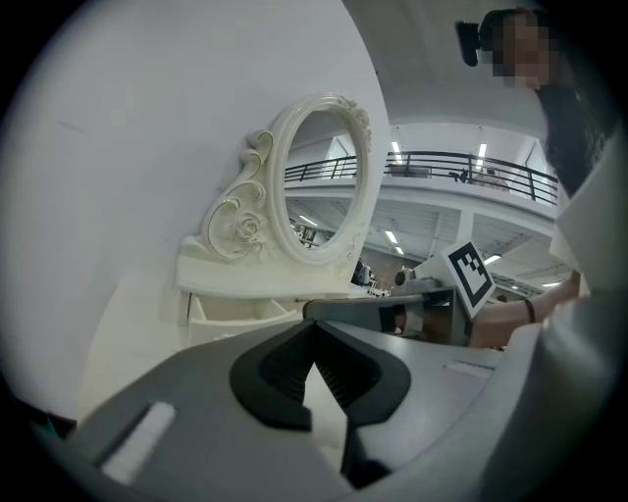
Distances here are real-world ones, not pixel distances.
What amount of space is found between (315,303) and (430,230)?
4710mm

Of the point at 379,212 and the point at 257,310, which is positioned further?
the point at 379,212

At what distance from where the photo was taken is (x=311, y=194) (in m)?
4.23

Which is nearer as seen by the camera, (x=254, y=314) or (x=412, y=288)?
(x=412, y=288)

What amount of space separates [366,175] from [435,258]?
68.9 centimetres

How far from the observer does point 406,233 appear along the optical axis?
14.554 feet

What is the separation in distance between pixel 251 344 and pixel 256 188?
326 millimetres

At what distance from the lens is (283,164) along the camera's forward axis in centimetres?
33.3

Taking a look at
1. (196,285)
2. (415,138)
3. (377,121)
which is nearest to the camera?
(196,285)

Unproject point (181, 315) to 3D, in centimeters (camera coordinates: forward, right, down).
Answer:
(16.9, -20.1, 9.9)

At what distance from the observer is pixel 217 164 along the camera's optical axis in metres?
0.27

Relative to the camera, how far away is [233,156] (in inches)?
11.31

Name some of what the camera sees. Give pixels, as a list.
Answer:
- drawer [240, 316]

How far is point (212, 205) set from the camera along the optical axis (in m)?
0.28

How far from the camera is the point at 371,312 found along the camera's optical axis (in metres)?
0.11

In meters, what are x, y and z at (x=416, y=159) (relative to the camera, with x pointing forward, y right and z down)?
(2.834, 2.511, -2.229)

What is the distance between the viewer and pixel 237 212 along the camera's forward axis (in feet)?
1.00

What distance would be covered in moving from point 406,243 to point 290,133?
6.15 m
